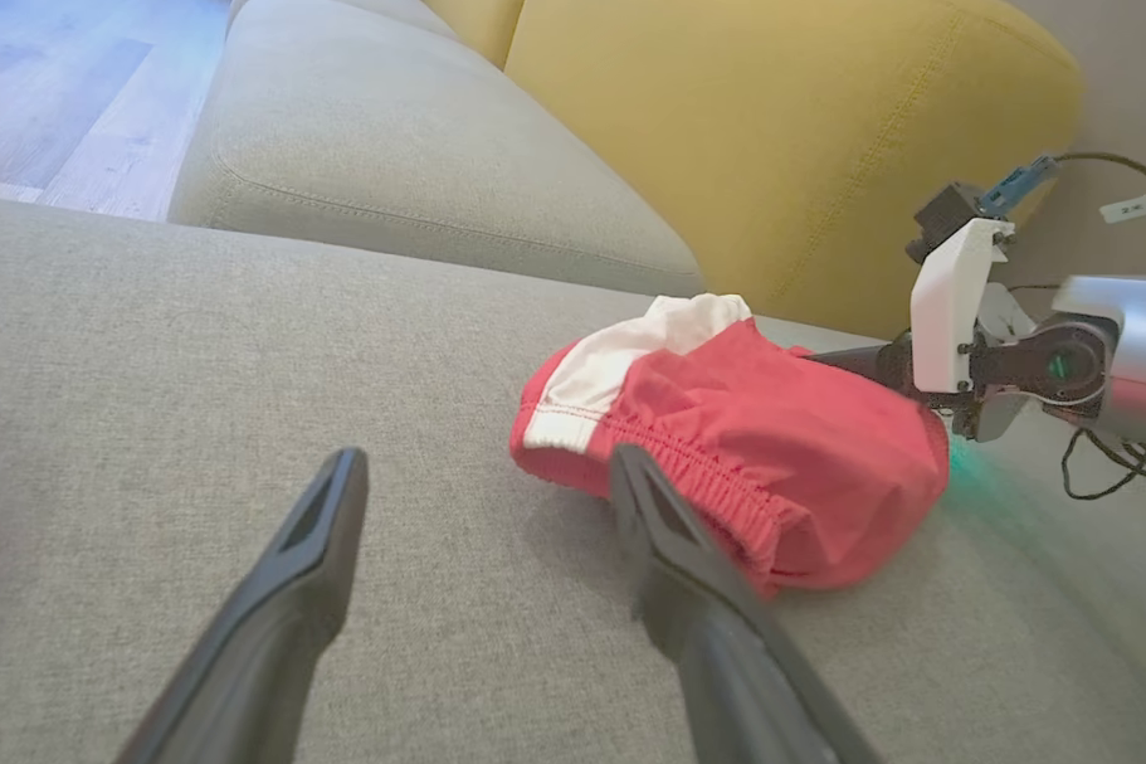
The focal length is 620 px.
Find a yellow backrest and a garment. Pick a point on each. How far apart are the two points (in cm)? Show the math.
Yellow backrest: pixel (789, 84), depth: about 68.8 cm
Garment: pixel (800, 452), depth: about 20.7 cm
Offset in the image plane: about 45.3 cm
Depth offset = 68.8 - 20.7 = 48.1 cm
Distance = sqrt(offset in the image plane^2 + depth offset^2) = sqrt(45.3^2 + 48.1^2) = 66.1 cm
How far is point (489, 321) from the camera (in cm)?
34.4
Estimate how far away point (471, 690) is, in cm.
17.3
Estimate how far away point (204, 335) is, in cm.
26.0
